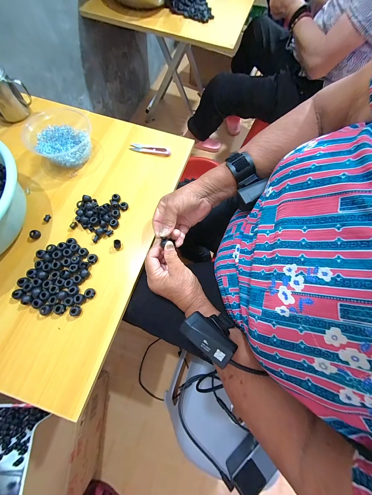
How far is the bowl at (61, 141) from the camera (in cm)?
41.8
